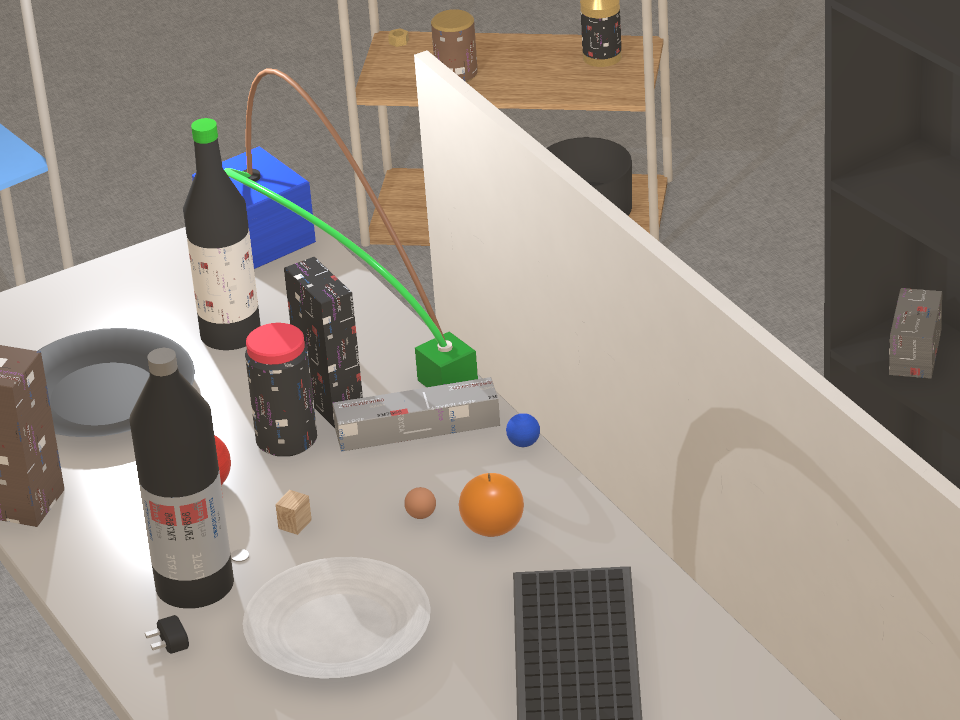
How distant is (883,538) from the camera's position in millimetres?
3514

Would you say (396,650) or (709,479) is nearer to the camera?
(396,650)

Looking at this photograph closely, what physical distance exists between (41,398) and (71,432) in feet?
0.53

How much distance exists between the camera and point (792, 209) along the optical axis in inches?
220.98

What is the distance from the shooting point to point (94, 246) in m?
5.65

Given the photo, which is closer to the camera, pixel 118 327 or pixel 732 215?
pixel 118 327

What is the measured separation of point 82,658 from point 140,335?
0.58m

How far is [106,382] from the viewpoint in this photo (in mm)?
3846

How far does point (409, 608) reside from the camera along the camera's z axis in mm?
3447

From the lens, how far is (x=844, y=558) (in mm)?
3612

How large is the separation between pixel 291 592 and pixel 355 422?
28.1 cm

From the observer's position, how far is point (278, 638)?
11.248 feet

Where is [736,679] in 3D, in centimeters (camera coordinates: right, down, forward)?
(27.1, 33.7, 333.9)

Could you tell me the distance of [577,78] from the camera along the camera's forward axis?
544.5cm

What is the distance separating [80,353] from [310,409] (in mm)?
360

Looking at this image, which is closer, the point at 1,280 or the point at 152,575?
the point at 152,575

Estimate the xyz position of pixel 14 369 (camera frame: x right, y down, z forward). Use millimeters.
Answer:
(-521, 11, 3540)
